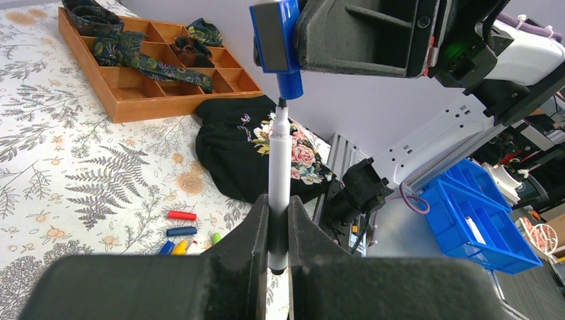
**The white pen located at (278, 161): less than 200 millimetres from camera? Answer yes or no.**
yes

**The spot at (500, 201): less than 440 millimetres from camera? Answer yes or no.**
no

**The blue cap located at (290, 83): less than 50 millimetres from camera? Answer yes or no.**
no

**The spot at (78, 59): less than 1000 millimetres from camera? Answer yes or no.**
yes

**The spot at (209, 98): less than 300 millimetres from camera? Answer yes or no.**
no

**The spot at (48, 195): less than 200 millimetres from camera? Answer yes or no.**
no

